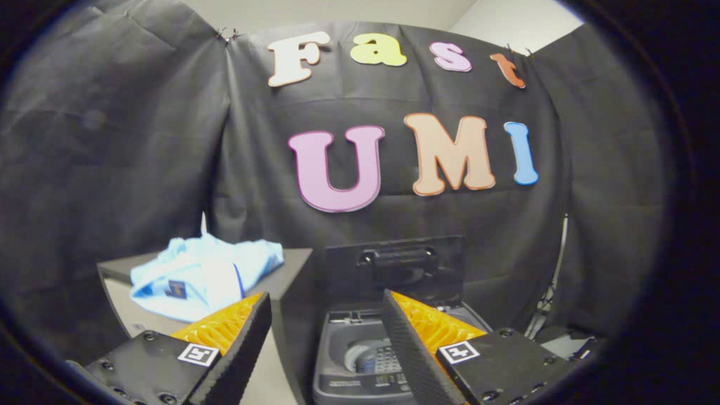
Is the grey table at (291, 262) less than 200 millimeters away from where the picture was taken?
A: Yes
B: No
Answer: B
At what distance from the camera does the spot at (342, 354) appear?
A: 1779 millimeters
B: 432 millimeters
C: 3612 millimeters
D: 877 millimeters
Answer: B
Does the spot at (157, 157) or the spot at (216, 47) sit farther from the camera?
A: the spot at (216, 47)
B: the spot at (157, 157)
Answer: A
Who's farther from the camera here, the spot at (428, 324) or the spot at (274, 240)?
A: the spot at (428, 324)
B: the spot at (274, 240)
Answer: B
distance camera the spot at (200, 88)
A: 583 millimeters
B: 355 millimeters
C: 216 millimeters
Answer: A
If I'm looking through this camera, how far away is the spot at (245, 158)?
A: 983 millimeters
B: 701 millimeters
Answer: B
